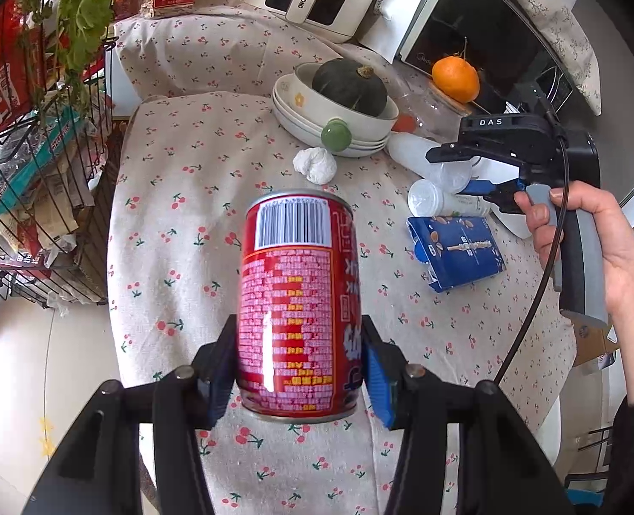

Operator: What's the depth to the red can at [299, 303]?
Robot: Approximately 7.6cm.
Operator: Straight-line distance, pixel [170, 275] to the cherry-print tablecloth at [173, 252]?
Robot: Approximately 1.9cm.
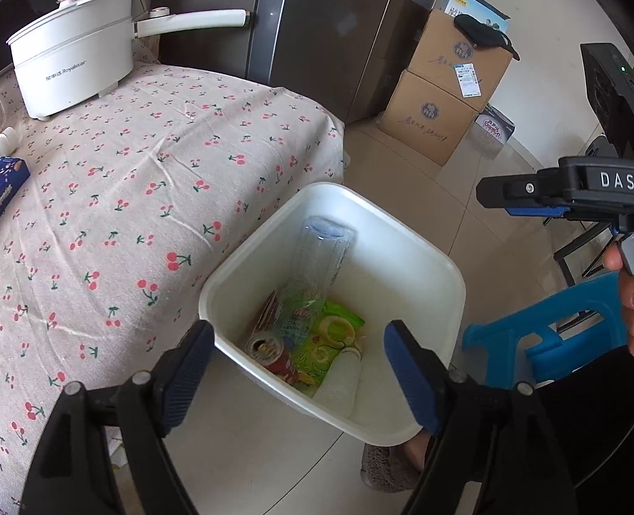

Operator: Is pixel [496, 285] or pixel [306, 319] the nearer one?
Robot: Pixel [306, 319].
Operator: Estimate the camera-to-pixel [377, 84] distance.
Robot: Approximately 80.6cm.
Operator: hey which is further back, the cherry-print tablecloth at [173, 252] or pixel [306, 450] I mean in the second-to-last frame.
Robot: The cherry-print tablecloth at [173, 252].
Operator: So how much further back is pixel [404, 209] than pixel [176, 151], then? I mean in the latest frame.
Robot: Approximately 53.7cm.
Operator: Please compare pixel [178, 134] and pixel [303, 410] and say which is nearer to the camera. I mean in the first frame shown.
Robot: Pixel [303, 410].
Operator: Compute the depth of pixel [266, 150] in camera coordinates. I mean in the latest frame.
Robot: Approximately 22.1cm.
